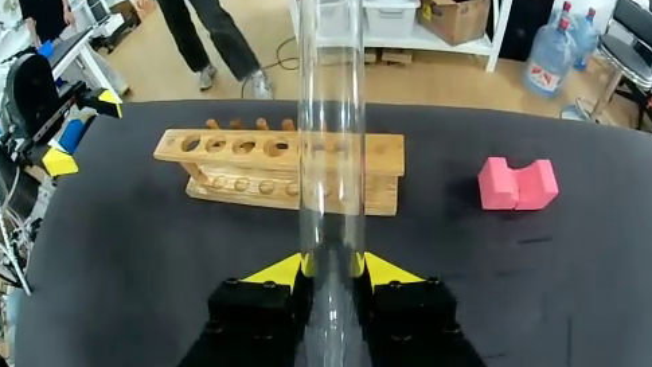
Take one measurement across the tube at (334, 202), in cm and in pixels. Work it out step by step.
Physical size ≈ 2.2 cm
Opposite edges: (300, 202), (363, 202)
Size in pixels = 363 − 300 = 63 px
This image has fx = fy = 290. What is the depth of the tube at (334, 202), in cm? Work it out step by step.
Depth = focal length × physical size ÷ size in pixels = 290 × 2.2 ÷ 63 = 10.1 cm
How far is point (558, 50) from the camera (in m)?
1.097
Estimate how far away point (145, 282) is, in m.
0.243
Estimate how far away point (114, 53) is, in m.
2.379
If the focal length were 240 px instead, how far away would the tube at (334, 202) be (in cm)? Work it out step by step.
Depth = focal length × physical size ÷ size in pixels = 240 × 2.2 ÷ 63 = 8.4 cm
